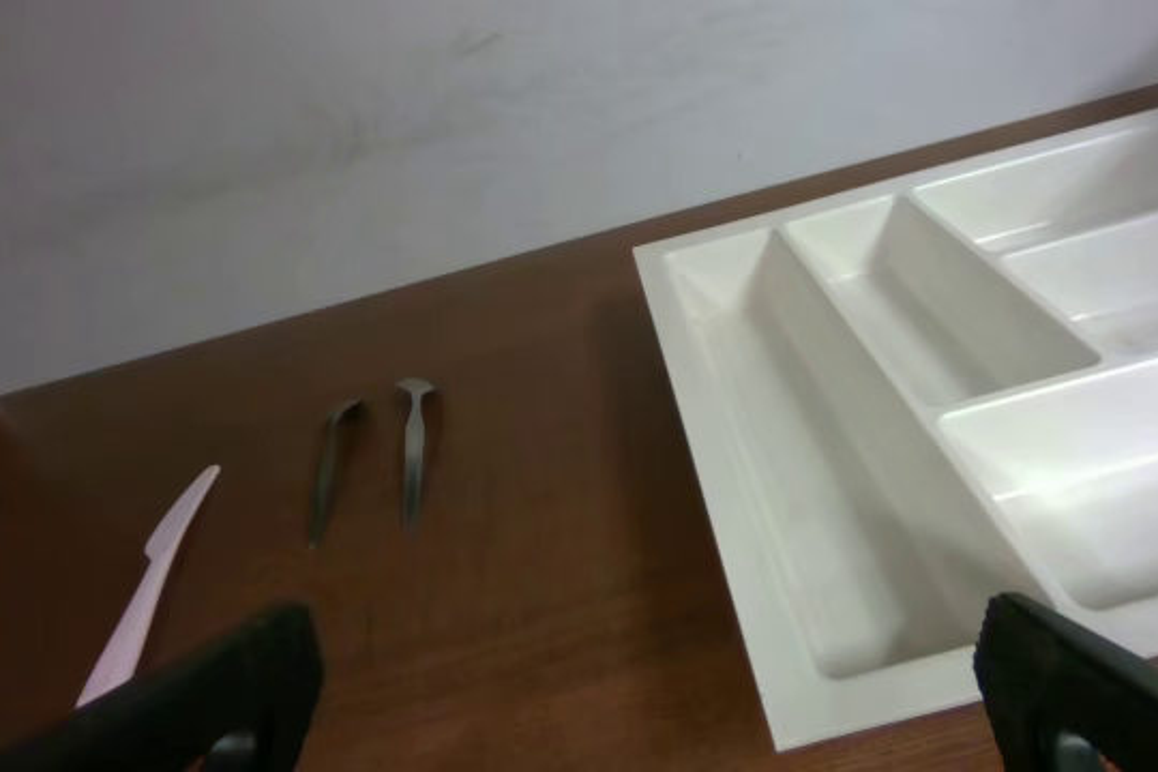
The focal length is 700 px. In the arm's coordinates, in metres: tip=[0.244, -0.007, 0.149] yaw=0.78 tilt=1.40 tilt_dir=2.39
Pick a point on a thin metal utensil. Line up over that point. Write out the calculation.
Thin metal utensil: at (410, 384)
Where the gripper would land: below the picture
Offset right in the picture ≈ -0.204 m
Offset up in the picture ≈ 0.328 m
Picture right, in the arm's axes = (cos(yaw), sin(yaw)) = (cos(0.78), sin(0.78)) = (0.711, 0.703)
Picture up, in the arm's axes = (-sin(yaw), cos(yaw)) = (-0.703, 0.711)
Move = offset right × picture right + offset up × picture up = -0.204 × (0.711, 0.703) + 0.328 × (-0.703, 0.711) = (-0.376, 0.090) m
Goal = tip + move = (0.244, -0.007) + (-0.376, 0.090) = (-0.132, 0.083) m
Length of the move = √((-0.376)² + 0.090²) = 0.387 m
Lined up to begin with (within 0.02 m)? 0.387 ≥ 0.02, so no
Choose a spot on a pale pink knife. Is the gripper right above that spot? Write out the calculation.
Pale pink knife: at (116, 665)
Where the gripper would land: below the picture
Offset right in the picture ≈ -0.298 m
Offset up in the picture ≈ 0.130 m
Picture right, in the arm's axes = (cos(yaw), sin(yaw)) = (cos(0.78), sin(0.78)) = (0.711, 0.703)
Picture up, in the arm's axes = (-sin(yaw), cos(yaw)) = (-0.703, 0.711)
Move = offset right × picture right + offset up × picture up = -0.298 × (0.711, 0.703) + 0.130 × (-0.703, 0.711) = (-0.303, -0.117) m
Goal = tip + move = (0.244, -0.007) + (-0.303, -0.117) = (-0.059, -0.124) m
Length of the move = √((-0.303)² + (-0.117)²) = 0.325 m
Lined up (within 0.02 m)? 0.325 ≥ 0.02, so no
